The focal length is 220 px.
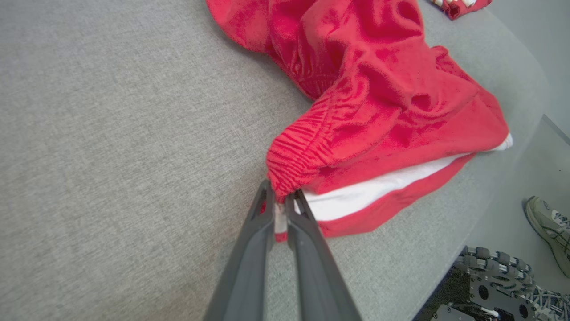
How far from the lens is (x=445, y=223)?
180mm

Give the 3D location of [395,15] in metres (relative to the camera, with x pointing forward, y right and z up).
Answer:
(0.133, 0.069, 0.097)

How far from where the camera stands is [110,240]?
0.11m

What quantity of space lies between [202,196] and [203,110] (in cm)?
6.1

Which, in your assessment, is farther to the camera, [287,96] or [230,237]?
[287,96]

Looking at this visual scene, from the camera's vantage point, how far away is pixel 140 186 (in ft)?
0.41

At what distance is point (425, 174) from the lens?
6.76 inches

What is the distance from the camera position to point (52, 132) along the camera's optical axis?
12.1cm

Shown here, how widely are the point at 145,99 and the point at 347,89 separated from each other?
13.0cm

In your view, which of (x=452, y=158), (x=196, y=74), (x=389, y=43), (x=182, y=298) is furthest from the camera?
(x=452, y=158)

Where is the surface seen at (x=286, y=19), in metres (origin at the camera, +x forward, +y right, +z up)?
(0.150, 0.001, 0.105)

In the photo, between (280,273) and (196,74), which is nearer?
(280,273)

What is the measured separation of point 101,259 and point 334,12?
0.19 m

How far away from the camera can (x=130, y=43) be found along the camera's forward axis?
15.8 centimetres

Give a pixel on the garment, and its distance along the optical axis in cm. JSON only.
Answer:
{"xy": [373, 107], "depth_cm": 13.6}

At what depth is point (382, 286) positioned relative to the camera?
0.15m

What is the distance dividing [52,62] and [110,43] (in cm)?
3.9

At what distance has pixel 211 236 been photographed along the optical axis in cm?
12.7
